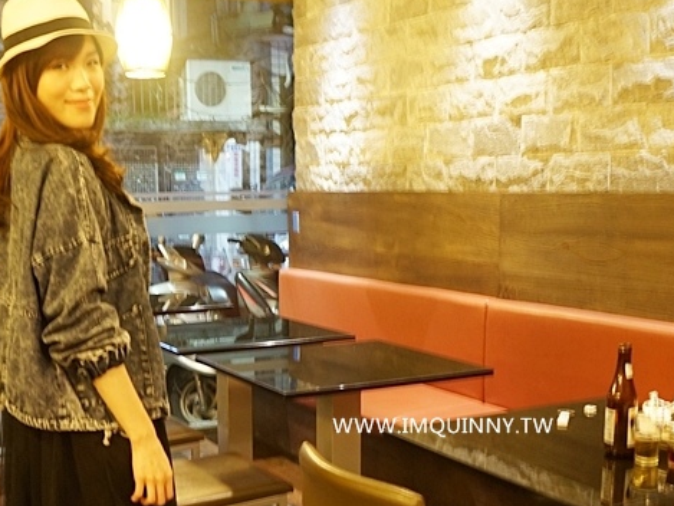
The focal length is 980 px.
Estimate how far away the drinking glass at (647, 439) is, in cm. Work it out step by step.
Opposite edges: (645, 411), (645, 468)
Actual size: about 12.0 cm
Size in the image = 468 - 411 = 57 px
Depth = focal length * actual size / size in the image = 980 * 12.0 / 57 = 206.3 cm
